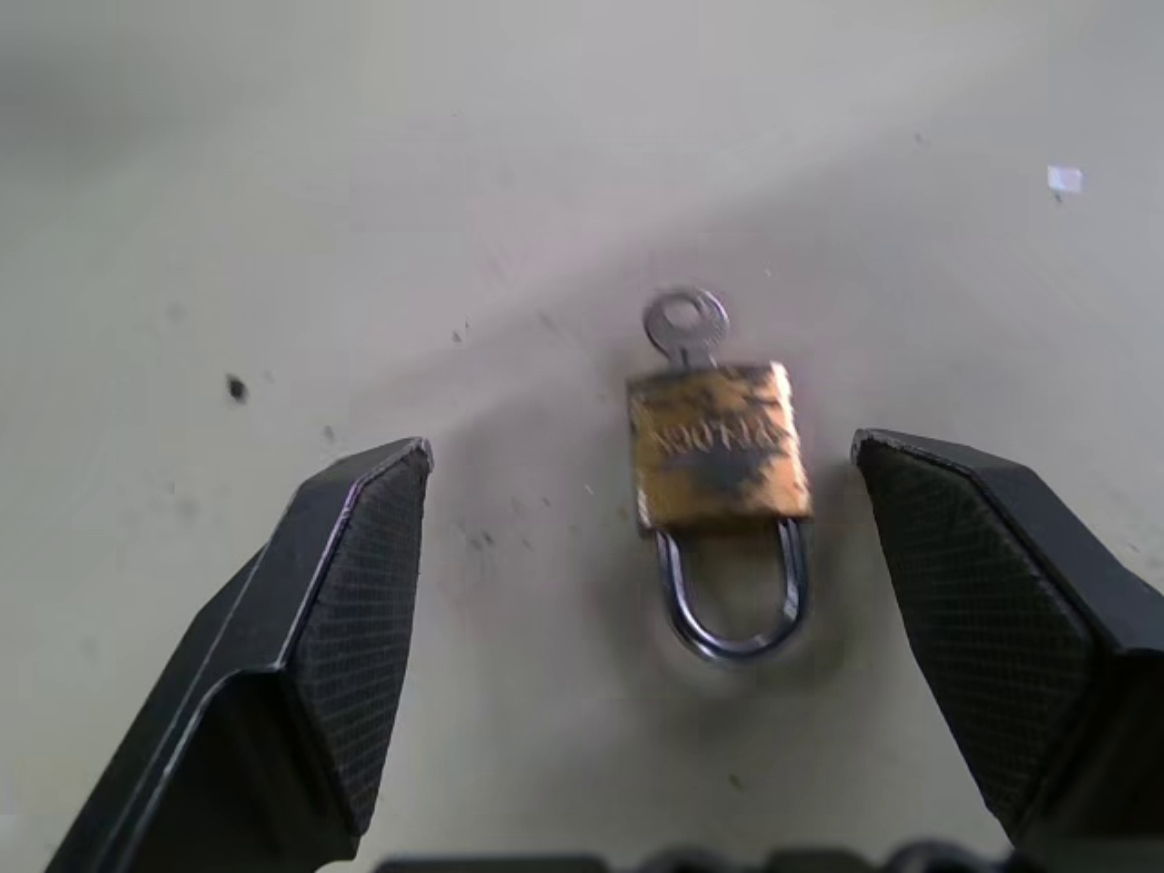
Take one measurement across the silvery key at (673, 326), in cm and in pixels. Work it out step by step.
True size ≈ 1.3 cm
Edge pixels: (644, 326), (728, 326)
Apparent size = 728 - 644 = 84 px
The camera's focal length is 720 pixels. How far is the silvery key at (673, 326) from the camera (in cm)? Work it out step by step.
Depth = focal length × true size / apparent size = 720 × 1.3 / 84 = 11.1 cm
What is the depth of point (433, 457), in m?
0.112
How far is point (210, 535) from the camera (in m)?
0.113
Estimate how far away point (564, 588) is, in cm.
10.3
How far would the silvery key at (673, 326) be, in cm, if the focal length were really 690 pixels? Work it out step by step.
Depth = focal length × true size / apparent size = 690 × 1.3 / 84 = 10.7 cm
